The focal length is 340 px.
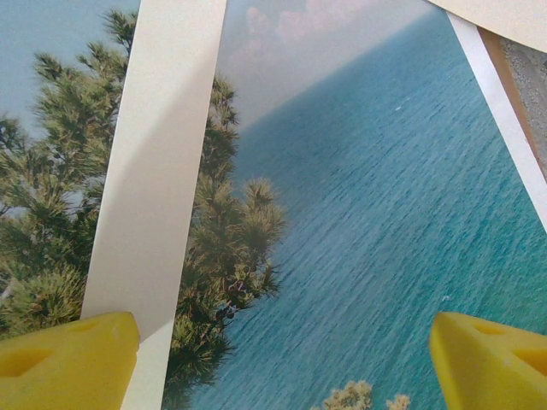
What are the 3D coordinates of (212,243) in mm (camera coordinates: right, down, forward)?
(-20, 12, 105)

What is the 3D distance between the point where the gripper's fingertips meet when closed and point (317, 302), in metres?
0.03

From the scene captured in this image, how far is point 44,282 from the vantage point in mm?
86

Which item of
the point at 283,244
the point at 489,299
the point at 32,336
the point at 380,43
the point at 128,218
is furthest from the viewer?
the point at 489,299

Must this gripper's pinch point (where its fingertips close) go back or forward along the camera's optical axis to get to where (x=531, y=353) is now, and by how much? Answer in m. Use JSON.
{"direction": "back", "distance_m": 0.024}

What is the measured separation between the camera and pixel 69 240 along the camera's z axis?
0.09 m

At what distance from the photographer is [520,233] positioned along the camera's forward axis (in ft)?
0.57

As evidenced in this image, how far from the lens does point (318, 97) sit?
0.408 feet

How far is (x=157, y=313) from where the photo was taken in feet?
0.32

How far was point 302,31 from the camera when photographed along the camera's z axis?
0.12 metres

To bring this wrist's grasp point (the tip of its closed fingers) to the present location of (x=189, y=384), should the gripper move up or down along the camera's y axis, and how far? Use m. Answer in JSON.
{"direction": "down", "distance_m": 0.019}

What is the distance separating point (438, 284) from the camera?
5.79 inches

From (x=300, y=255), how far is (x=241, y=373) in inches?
1.69

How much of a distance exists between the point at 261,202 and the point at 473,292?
114 mm

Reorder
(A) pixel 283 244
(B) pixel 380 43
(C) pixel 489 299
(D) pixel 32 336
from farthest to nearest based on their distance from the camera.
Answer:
(C) pixel 489 299
(B) pixel 380 43
(A) pixel 283 244
(D) pixel 32 336

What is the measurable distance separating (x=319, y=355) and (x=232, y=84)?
99mm

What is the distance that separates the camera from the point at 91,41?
0.09 metres

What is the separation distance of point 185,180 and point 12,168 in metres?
0.04

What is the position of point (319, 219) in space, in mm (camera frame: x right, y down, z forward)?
(15, 5, 122)

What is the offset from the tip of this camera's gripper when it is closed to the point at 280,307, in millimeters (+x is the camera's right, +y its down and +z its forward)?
(0, 0, 22)

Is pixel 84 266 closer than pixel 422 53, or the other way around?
pixel 84 266

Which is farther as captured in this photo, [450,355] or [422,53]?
[422,53]

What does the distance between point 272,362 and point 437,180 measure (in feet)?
0.34

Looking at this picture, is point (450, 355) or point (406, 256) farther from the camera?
point (406, 256)

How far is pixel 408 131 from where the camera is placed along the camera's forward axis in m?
0.14

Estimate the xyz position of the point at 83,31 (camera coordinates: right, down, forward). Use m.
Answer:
(-0.054, -0.049, 0.093)
